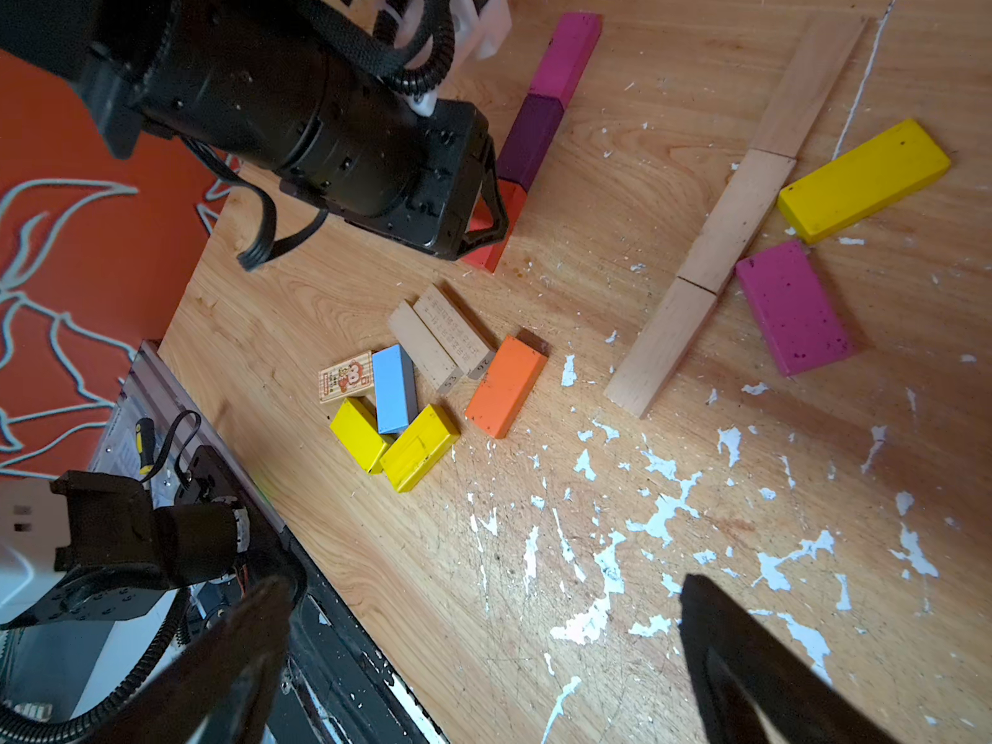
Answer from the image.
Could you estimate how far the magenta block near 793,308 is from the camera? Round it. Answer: 8 inches
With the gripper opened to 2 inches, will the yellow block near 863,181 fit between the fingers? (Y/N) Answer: Y
